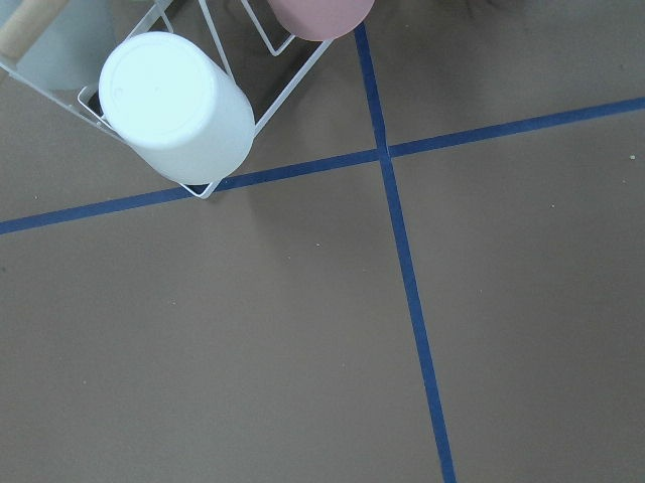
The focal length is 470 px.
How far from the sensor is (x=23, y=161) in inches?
15.38

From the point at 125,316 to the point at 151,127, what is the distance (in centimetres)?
21.3

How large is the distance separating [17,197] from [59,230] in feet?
0.152

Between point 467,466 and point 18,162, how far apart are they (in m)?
0.445

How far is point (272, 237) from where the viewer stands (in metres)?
0.384

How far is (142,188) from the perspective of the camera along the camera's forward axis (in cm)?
38.8

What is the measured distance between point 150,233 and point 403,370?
235 mm

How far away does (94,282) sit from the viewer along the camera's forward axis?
386 mm

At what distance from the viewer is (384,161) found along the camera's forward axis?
1.261 ft

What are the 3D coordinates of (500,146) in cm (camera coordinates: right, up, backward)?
(14.5, 8.0, -38.3)

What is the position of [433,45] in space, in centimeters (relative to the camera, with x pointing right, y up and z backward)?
(9.1, 16.4, -38.6)

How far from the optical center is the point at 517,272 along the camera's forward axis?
37.9 centimetres

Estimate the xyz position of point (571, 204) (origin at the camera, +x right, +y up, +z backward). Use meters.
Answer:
(0.202, 0.032, -0.380)

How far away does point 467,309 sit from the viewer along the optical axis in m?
0.379

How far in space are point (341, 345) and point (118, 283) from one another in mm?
190

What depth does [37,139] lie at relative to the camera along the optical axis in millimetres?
391

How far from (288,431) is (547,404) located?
0.687ft

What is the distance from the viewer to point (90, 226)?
38.7 cm
